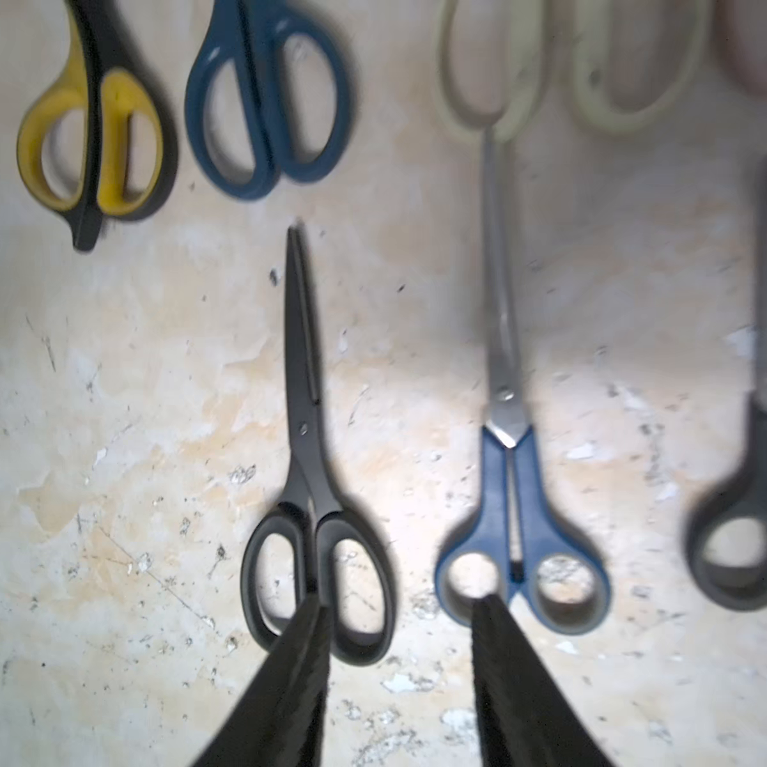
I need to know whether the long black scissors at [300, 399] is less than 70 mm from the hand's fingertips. nope
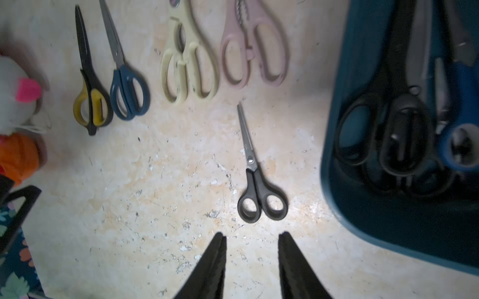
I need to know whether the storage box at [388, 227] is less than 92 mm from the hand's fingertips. nope
